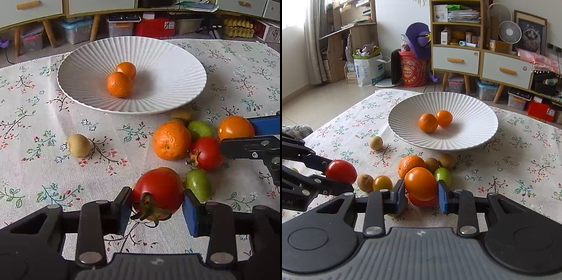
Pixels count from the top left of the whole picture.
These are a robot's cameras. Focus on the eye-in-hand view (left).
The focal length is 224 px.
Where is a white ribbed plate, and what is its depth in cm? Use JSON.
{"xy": [181, 68], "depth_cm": 33.0}
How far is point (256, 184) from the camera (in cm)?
23.9
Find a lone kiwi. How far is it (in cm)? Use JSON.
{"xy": [78, 145], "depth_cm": 22.7}
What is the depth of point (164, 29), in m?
1.23
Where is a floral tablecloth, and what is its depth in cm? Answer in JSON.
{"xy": [14, 122], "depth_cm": 26.1}
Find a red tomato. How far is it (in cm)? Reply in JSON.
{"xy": [158, 191], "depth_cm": 13.4}
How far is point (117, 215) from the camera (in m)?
0.10
